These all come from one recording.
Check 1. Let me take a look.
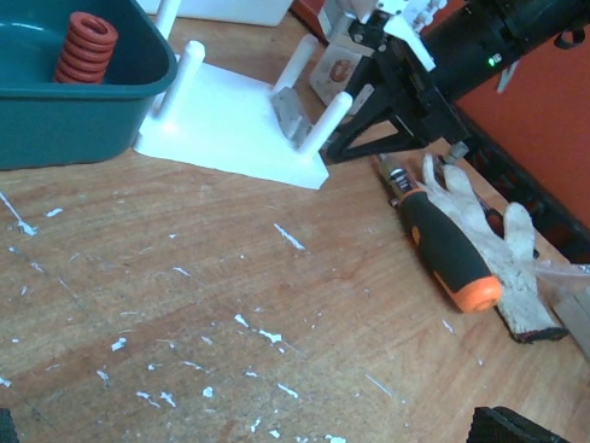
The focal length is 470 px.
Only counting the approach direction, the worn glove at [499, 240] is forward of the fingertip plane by 35.5 centimeters.
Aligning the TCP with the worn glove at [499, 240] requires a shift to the right.
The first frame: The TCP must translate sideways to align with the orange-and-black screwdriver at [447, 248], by 16.3 centimeters to the right.
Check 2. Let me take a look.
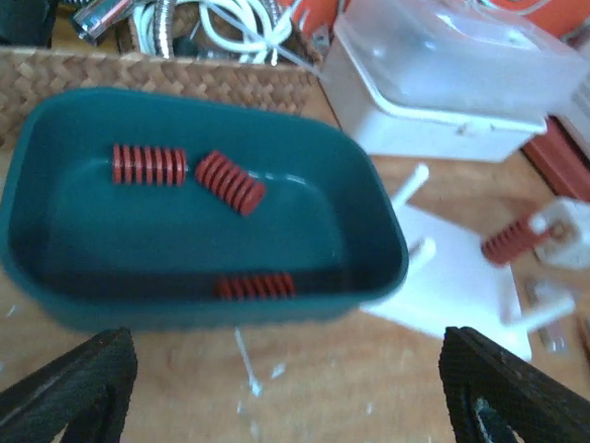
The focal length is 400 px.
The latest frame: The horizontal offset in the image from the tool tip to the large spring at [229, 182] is 4.6 centimeters to the left.
